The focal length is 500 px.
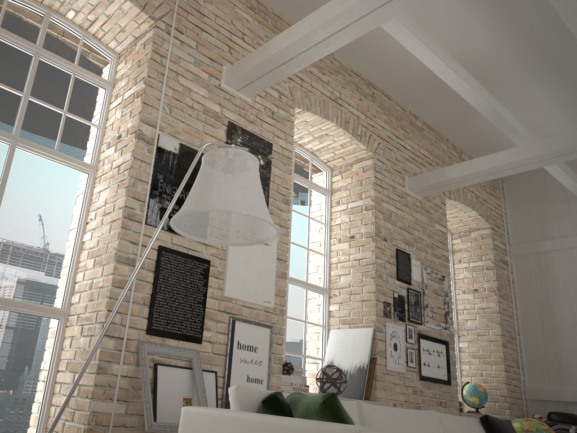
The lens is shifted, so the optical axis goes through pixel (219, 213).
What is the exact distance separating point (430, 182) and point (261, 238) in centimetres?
481

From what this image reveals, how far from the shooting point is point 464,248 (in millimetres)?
8293

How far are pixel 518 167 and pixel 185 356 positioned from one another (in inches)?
174

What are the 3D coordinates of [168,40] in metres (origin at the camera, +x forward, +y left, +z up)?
(4.41, 0.45, 1.52)

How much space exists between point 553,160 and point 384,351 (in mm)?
2775

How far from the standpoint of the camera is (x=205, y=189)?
6.51 ft

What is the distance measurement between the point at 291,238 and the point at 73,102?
9.54 feet

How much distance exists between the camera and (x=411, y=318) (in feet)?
19.5

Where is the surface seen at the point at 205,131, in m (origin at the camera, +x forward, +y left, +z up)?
(4.47, 0.12, 0.74)

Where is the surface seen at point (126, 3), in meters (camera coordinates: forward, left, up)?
(4.25, 0.78, 1.78)

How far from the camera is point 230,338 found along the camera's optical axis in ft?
13.6

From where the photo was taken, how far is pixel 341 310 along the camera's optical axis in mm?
5917

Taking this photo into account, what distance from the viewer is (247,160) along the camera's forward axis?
6.81ft

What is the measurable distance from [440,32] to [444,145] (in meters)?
2.38

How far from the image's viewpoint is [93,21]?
453cm

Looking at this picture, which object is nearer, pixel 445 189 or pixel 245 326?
pixel 245 326

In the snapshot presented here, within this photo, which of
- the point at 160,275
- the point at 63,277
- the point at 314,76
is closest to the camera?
the point at 160,275

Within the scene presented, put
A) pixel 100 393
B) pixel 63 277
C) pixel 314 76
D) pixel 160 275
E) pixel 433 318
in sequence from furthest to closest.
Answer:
pixel 433 318 → pixel 314 76 → pixel 63 277 → pixel 160 275 → pixel 100 393

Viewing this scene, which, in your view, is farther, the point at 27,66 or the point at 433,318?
the point at 433,318

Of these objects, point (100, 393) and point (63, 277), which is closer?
point (100, 393)

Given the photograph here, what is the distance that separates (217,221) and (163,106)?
2206mm

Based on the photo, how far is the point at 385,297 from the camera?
573 cm

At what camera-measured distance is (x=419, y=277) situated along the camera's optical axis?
20.6 feet
